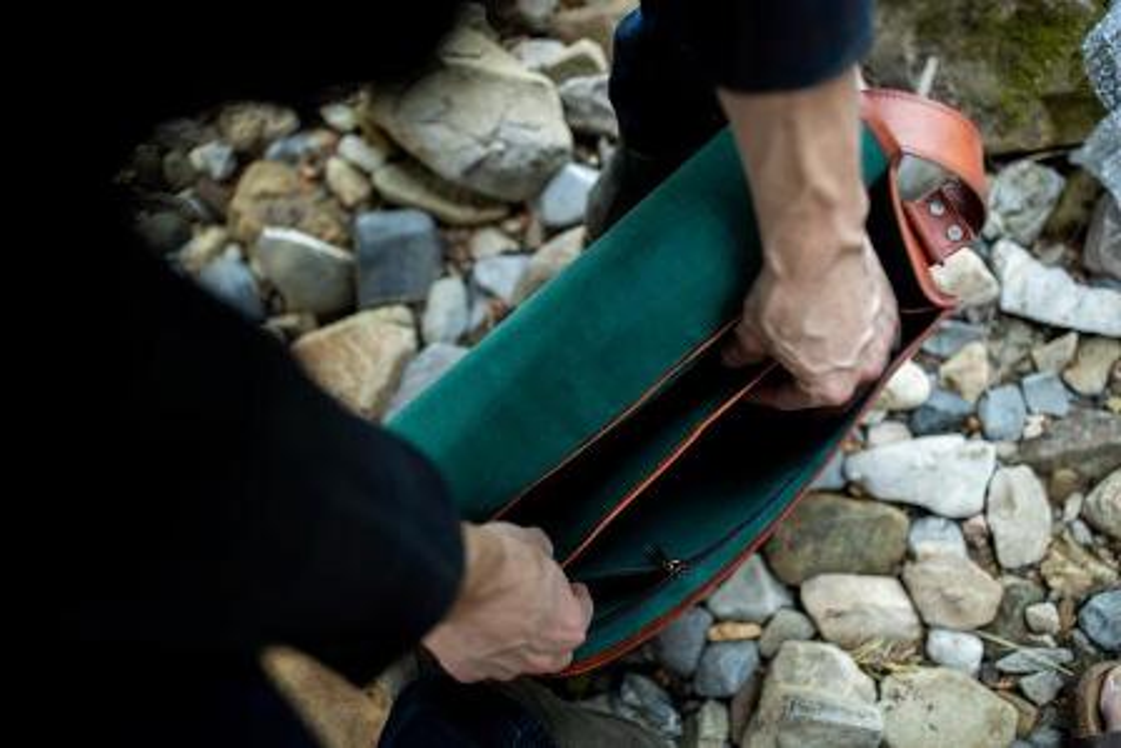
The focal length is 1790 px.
Query: I'm trying to figure out if the spot at x=68, y=594 or the white rock located at x=929, y=474 is closer to the camera. Which?
Result: The spot at x=68, y=594
Query: Report the point-to-point distance between the white rock located at x=929, y=474 and the gray rock located at x=484, y=126. Report lengths in meters.
Result: Approx. 0.49 m
Query: Tell me which of the spot at x=879, y=569 and the gray rock located at x=484, y=126 is more distant from the lens.
Result: The gray rock located at x=484, y=126
